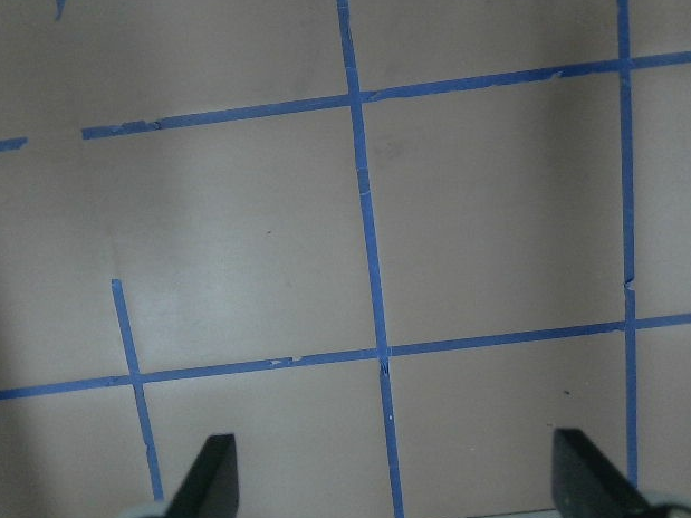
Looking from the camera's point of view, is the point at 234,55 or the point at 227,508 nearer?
the point at 227,508

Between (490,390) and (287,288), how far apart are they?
224 mm

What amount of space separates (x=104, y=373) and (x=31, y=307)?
0.308ft

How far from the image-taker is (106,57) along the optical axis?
460 mm

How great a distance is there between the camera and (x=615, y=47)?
0.445 metres

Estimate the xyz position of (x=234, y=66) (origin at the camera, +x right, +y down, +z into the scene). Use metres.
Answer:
(-0.097, -0.170, 0.458)

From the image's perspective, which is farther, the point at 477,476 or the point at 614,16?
the point at 477,476

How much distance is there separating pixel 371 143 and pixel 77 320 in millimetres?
331

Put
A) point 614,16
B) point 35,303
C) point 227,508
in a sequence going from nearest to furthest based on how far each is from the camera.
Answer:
point 227,508, point 614,16, point 35,303

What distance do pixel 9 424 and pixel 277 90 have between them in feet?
1.420

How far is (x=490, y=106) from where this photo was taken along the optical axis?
18.05 inches

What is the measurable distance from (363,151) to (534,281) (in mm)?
202

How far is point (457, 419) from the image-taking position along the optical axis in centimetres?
51.9

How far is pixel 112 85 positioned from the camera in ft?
1.524

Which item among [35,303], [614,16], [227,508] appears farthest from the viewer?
[35,303]

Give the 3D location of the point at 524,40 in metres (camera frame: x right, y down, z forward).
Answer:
(0.155, -0.189, 0.447)

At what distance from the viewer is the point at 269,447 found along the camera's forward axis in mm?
531

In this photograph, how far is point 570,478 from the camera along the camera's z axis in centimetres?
13.2

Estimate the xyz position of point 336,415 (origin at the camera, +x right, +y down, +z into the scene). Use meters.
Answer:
(-0.009, 0.157, 0.522)

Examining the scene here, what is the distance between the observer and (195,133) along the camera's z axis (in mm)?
471

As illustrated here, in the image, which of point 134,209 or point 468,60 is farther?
point 134,209

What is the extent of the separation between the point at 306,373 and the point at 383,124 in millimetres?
250

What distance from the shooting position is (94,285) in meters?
0.501
